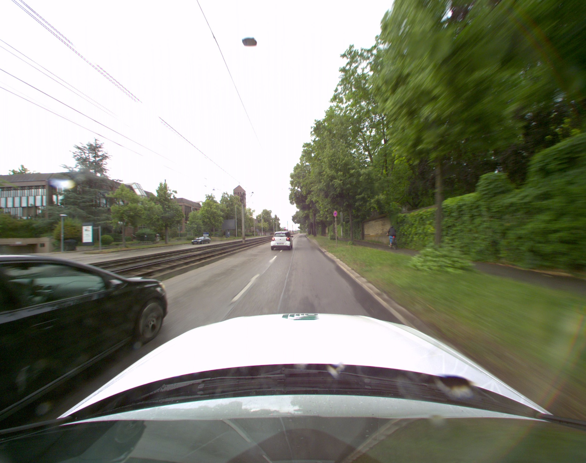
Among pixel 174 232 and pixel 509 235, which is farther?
pixel 174 232

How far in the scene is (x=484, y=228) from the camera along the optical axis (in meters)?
8.56

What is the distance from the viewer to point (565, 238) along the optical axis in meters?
5.66

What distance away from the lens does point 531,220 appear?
675 cm

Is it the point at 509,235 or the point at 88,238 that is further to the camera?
the point at 88,238

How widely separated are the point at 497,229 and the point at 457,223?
2.38m

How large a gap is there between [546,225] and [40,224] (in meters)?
51.5

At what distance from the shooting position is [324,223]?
206 feet

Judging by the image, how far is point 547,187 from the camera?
644 centimetres

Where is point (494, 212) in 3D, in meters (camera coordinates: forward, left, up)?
(8.24, -7.42, 0.67)

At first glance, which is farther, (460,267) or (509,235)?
(509,235)

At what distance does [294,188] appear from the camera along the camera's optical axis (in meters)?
35.2

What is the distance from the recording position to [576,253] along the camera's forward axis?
551cm

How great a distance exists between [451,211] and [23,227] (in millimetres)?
51277

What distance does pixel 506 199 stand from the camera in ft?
25.2

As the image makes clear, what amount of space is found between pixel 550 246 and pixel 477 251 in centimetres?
277

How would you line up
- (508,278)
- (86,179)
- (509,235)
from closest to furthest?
1. (508,278)
2. (509,235)
3. (86,179)

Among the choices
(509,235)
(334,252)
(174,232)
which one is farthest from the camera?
(174,232)

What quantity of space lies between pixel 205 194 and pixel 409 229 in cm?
6064

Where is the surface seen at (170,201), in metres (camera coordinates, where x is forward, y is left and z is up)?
(36.02, 20.83, 4.60)

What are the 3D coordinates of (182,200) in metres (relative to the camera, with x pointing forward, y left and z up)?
(62.20, 32.50, 8.19)

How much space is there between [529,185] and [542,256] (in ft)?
7.99

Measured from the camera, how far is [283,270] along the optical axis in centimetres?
870
